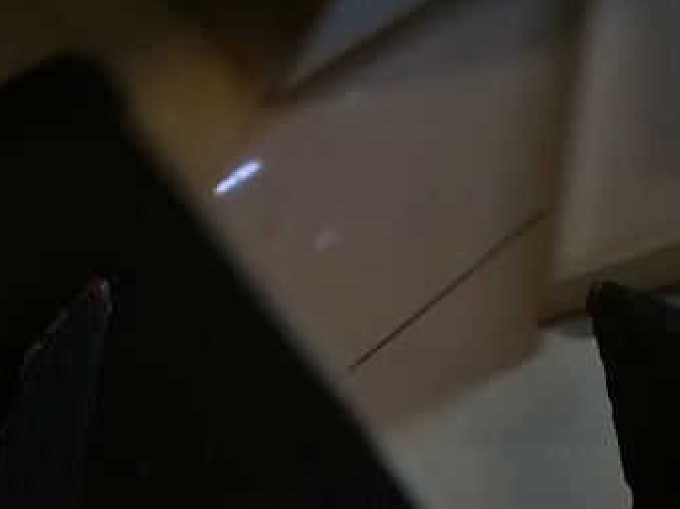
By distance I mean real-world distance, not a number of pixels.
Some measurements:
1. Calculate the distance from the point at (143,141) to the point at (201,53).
About 11.8 centimetres
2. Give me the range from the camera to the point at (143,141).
About 79.4 centimetres
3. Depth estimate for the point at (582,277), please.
About 76.7 centimetres
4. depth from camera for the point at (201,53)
About 83.5 centimetres
